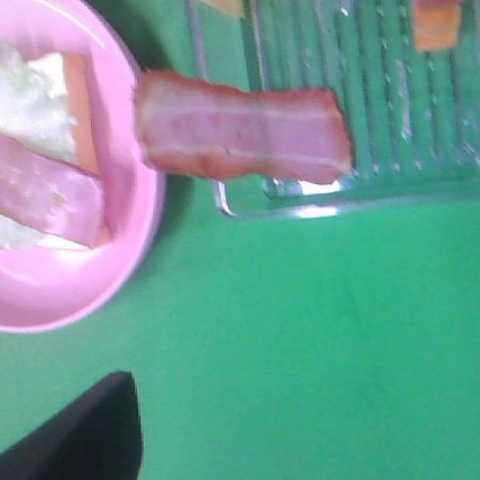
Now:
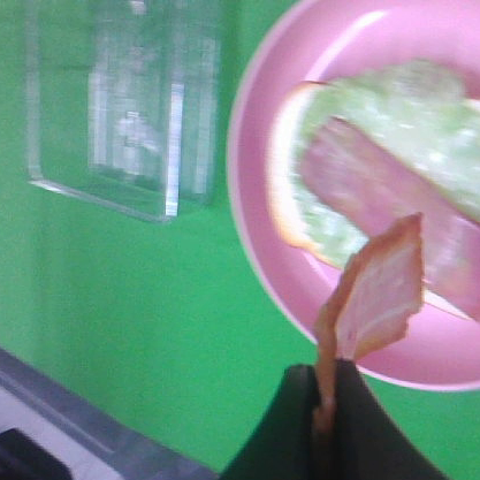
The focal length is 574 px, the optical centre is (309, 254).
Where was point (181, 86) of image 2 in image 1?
out of view
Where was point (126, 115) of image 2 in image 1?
out of view
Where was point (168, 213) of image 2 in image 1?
out of view
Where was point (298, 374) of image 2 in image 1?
on the gripper
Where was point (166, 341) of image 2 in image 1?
out of view
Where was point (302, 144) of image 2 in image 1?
out of view
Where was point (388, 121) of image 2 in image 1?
out of view
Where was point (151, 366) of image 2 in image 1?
out of view
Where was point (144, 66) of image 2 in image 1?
out of view
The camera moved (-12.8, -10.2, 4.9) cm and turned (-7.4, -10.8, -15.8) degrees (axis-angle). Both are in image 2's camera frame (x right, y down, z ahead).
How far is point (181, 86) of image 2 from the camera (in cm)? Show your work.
Same point in image 1: out of view, so can't triangulate
Estimated depth: about 38.3 cm
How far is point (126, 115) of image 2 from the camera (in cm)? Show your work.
Same point in image 1: out of view, so can't triangulate
Estimated depth: about 41.3 cm
